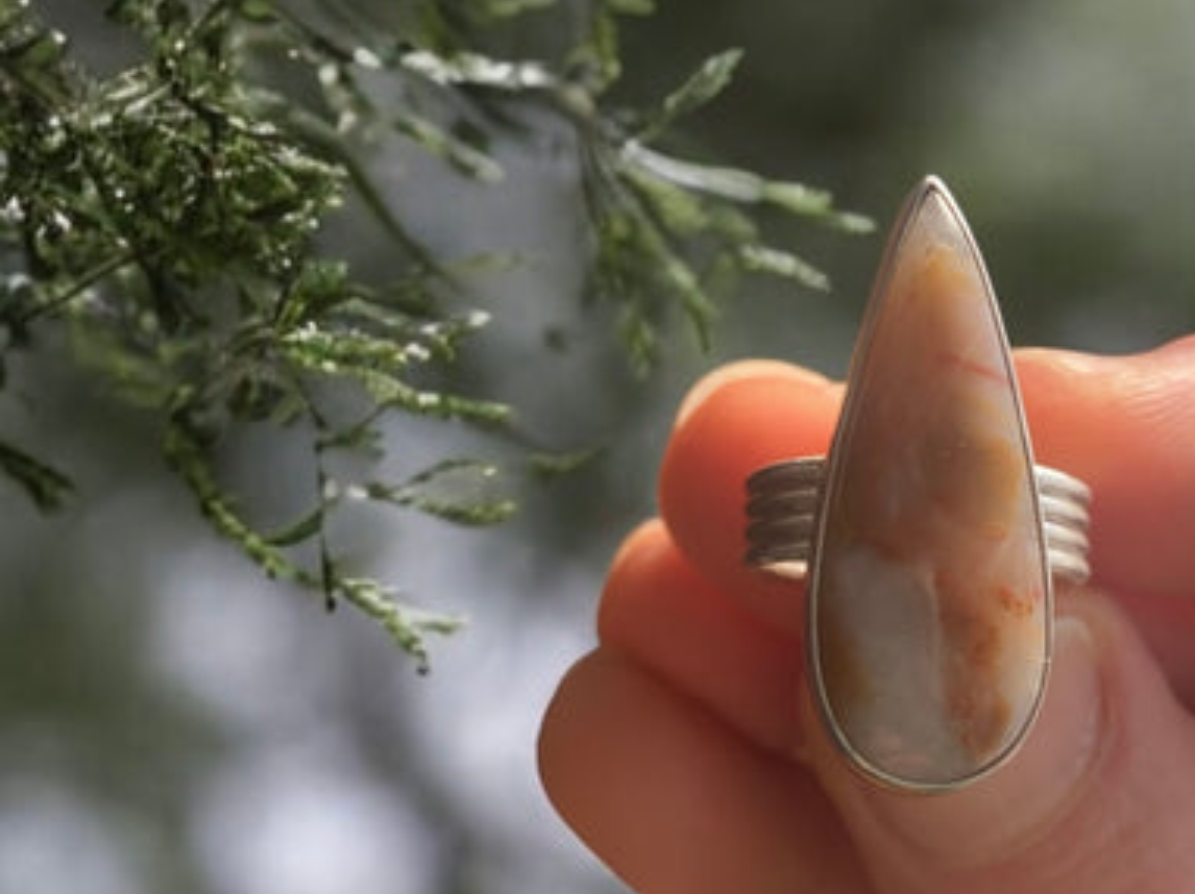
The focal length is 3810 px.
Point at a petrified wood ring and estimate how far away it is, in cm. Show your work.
Location: (924, 523)
Endpoints: (924, 786), (930, 179)
Span in the image = sqrt((930 - 924)^2 + (786 - 179)^2) = 607 px
True span ≈ 3.7 cm
Distance from the camera = focal length * true span / span in the image = 3810 * 3.7 / 607 = 23.2 cm
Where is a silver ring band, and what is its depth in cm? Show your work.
Location: (805, 495)
Endpoints: (749, 514), (1087, 523)
Span in the image = sqrt((1087 - 749)^2 + (523 - 514)^2) = 338 px
True span ≈ 2.1 cm
Distance from the camera = focal length * true span / span in the image = 3810 * 2.1 / 338 = 23.7 cm
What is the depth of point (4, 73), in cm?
20.8
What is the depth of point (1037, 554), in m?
0.233
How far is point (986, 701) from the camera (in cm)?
23.3
